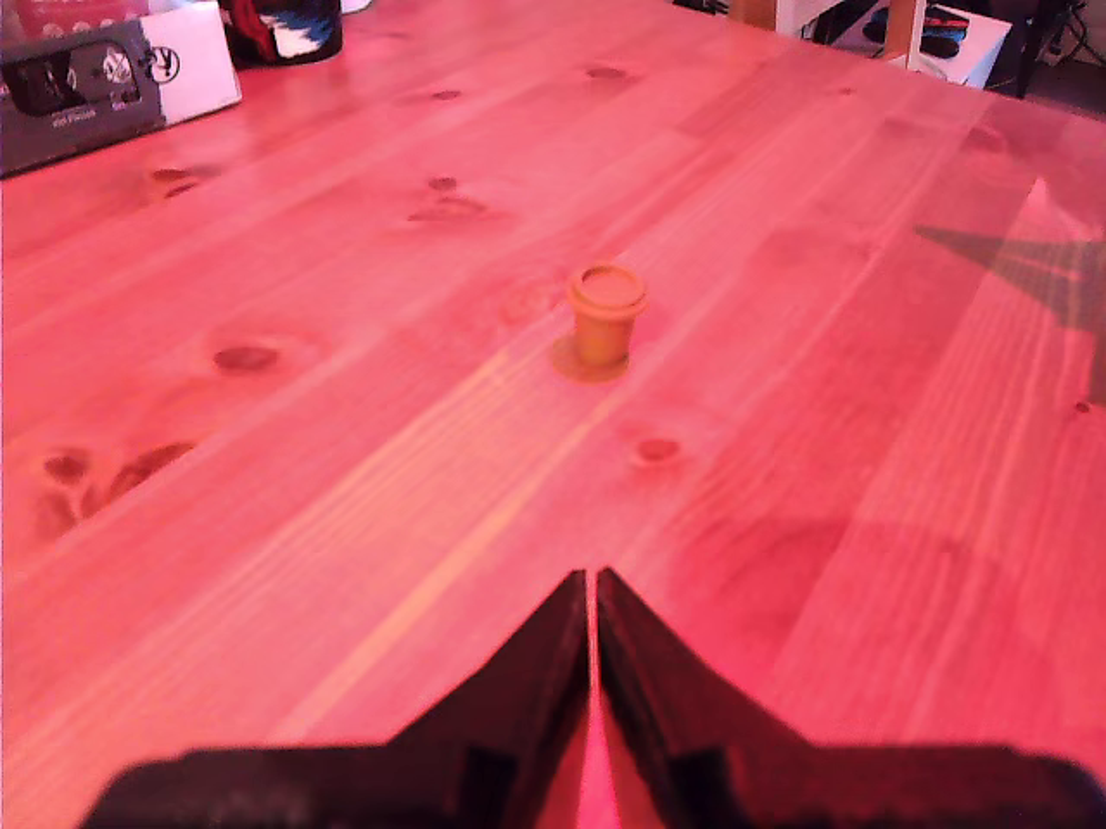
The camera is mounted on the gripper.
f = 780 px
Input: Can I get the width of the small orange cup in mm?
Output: Approx. 22mm.
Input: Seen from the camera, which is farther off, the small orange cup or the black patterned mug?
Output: The black patterned mug.
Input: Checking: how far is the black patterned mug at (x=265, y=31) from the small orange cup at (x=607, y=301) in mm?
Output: Approx. 325mm.
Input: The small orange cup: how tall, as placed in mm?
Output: Approx. 31mm.
